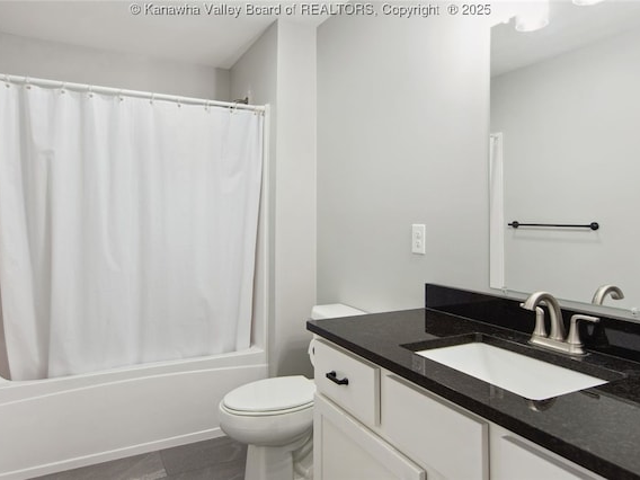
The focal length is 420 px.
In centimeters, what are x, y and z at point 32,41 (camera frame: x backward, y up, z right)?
(-268, 130, -188)

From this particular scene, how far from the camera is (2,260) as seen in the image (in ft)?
6.51

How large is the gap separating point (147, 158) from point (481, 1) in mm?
1783

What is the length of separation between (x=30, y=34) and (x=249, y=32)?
1407 mm

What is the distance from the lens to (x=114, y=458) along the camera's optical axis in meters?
2.13

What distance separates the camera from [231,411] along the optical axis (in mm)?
1729

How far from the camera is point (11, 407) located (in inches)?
75.4

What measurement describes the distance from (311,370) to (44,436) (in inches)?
56.1

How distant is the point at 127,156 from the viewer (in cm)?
225

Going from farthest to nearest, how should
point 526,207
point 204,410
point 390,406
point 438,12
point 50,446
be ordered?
point 204,410
point 50,446
point 438,12
point 526,207
point 390,406

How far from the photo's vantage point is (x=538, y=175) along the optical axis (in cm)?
133

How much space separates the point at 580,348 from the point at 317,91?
201 centimetres

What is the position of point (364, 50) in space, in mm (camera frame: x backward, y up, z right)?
(-2114, 960, 224)

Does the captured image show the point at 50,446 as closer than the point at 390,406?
No

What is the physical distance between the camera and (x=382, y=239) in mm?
2020

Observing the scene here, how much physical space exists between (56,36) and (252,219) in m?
1.76

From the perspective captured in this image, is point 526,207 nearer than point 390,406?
No

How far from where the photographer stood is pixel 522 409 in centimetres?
75

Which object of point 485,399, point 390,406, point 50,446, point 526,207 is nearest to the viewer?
point 485,399

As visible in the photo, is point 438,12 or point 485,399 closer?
point 485,399

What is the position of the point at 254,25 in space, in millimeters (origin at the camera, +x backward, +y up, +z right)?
(-2528, 1307, -402)

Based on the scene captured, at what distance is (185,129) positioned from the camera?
94.2 inches

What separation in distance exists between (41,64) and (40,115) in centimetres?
95
